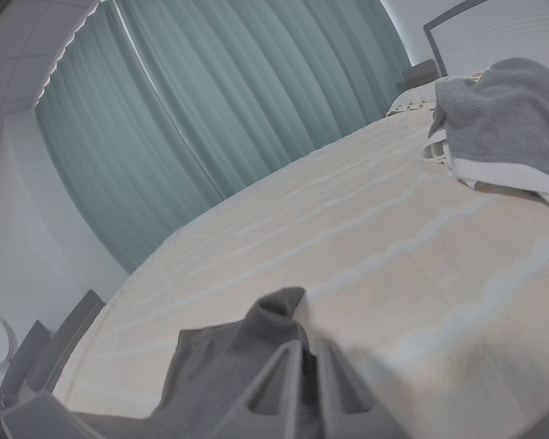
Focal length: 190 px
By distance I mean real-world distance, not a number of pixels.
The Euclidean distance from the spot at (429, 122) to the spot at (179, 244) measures 0.985 m.
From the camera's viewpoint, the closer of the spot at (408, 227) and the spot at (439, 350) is the spot at (439, 350).
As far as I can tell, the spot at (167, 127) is 1.332 m from the camera.
